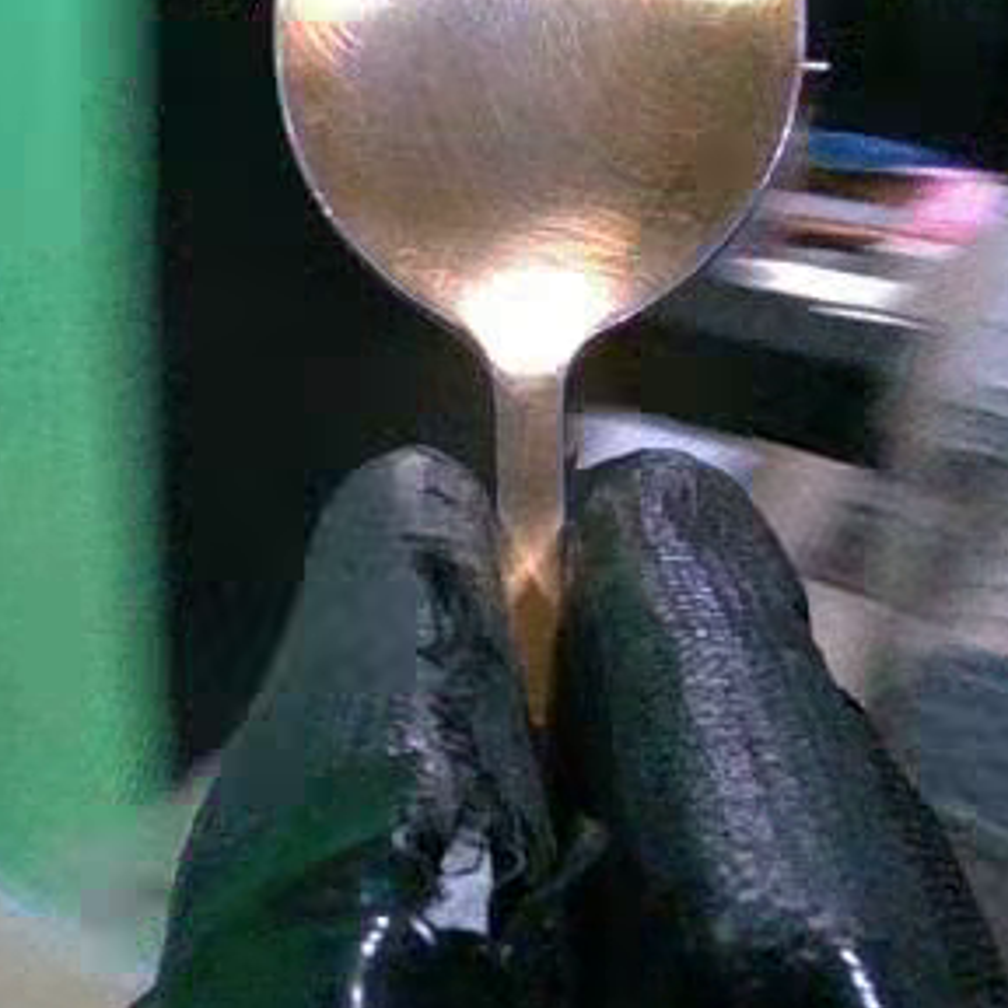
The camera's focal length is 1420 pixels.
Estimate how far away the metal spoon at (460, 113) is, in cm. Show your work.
Physical span ≈ 4.1 cm
Opposite edges: (279, 38), (732, 226)
Span in the image = √((732 − 279)² + (226 − 38)²) = 490 px
Distance from the camera = focal length × physical span ÷ span in the image = 1420 × 4.1 ÷ 490 = 11.9 cm
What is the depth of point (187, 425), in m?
0.25
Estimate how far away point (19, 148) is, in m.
0.22
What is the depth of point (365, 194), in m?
0.12
